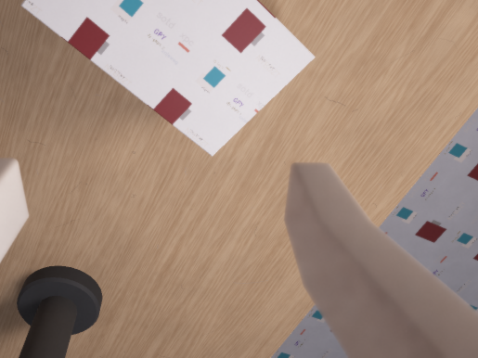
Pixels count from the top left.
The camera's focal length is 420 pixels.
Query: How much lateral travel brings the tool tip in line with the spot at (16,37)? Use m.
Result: left: 0.142
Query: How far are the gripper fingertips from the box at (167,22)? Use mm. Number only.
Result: 169
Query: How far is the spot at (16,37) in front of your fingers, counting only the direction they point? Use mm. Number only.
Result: 261
